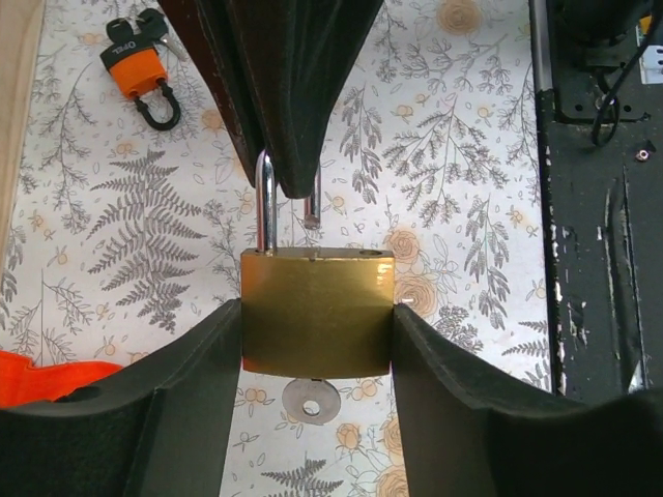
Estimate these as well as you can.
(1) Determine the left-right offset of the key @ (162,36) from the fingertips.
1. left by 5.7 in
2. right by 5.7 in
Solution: 1.
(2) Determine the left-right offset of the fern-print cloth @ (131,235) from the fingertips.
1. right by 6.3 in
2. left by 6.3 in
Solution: 2.
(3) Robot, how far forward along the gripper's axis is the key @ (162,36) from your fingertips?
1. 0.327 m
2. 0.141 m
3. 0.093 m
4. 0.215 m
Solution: 1.
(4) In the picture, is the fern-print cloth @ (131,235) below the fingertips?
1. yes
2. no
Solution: 2.
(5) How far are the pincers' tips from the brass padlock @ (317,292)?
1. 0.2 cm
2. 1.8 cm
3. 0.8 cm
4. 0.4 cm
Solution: 2.
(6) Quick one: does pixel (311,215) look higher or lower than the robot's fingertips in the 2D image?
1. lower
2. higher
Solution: 2.
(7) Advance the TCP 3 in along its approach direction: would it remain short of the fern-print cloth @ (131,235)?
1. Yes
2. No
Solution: 1.
